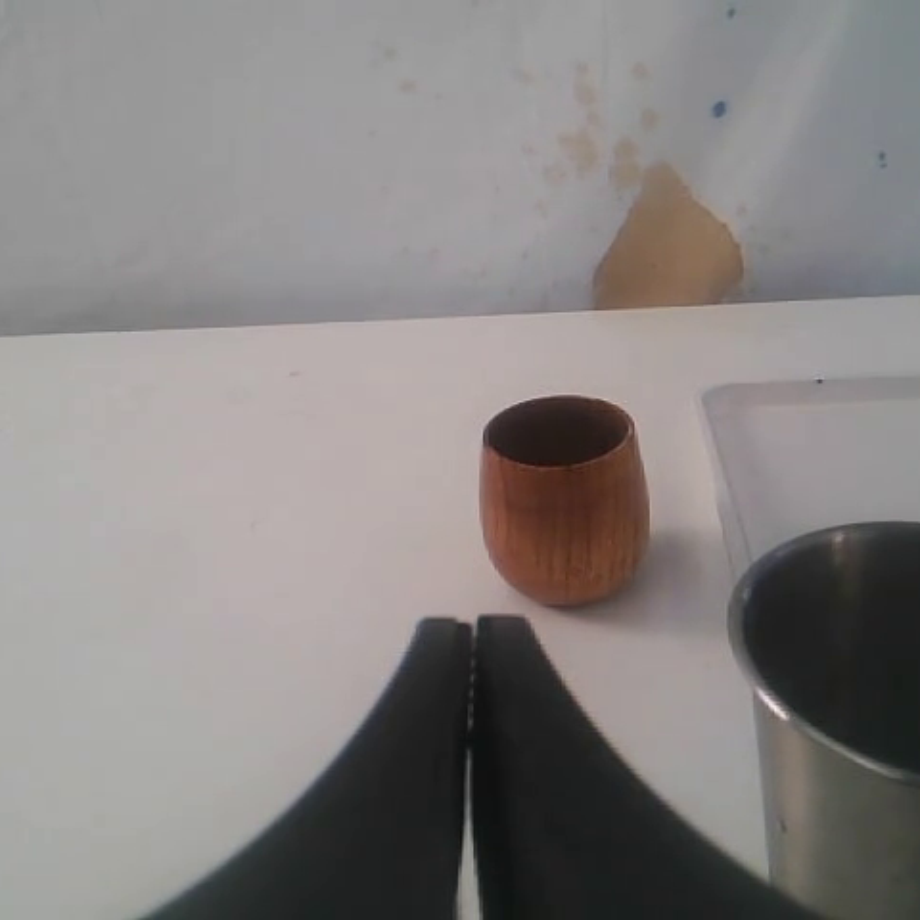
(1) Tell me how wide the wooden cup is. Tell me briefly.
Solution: It measures about 7.1 cm.
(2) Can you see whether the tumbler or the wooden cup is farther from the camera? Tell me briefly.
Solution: That would be the wooden cup.
